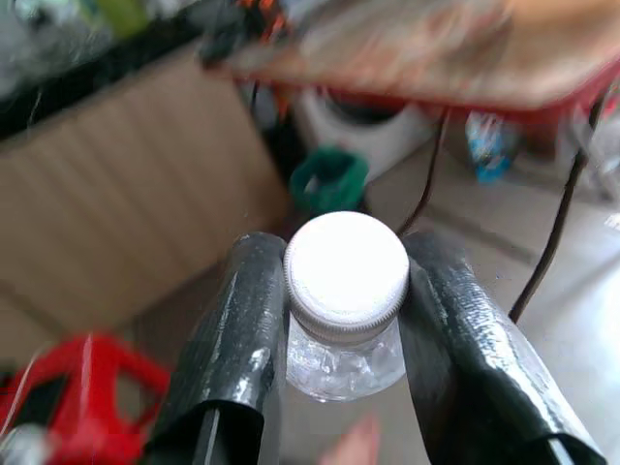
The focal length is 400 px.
Looking through the camera, the spot at pixel (33, 133) is about 989 mm away.
The distance between the camera and the spot at pixel (41, 184) comes out to 1045 mm.
Looking at the spot at pixel (512, 327) and the spot at pixel (221, 27), the camera sits closer to the spot at pixel (512, 327).
The distance of the spot at pixel (33, 133) from the spot at pixel (321, 334) is about 1183 mm.
In camera coordinates, the spot at pixel (323, 225) has a depth of 91 mm.
Checking the spot at pixel (224, 19) against the spot at pixel (321, 334), the farther from the camera turns out to be the spot at pixel (224, 19).
